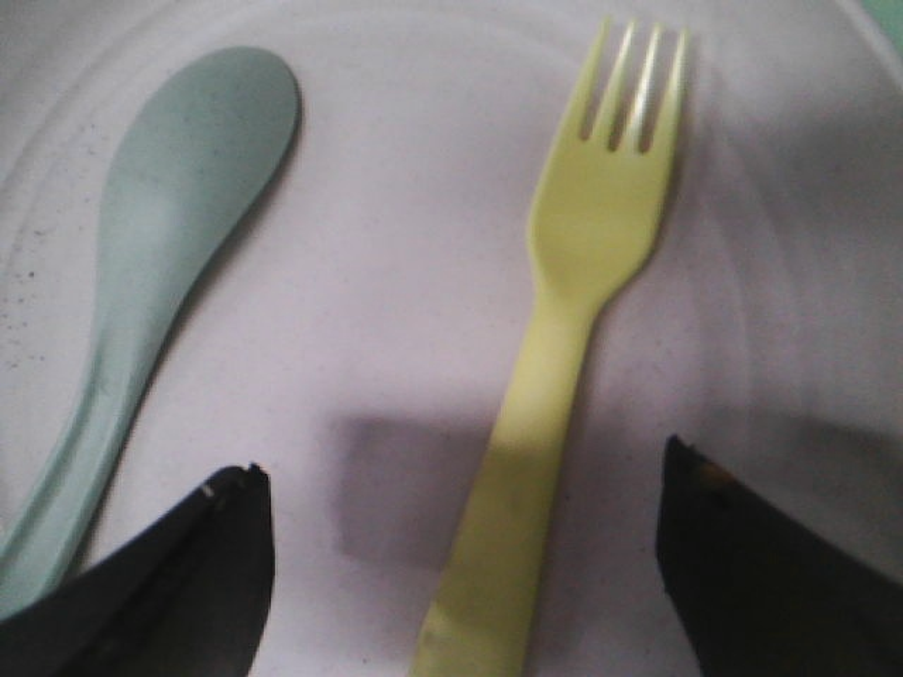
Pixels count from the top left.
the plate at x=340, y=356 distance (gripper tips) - 5.3cm
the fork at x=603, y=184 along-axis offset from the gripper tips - 4.4cm
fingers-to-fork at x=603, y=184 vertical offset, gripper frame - Up by 4.8cm
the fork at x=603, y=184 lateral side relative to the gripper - Right
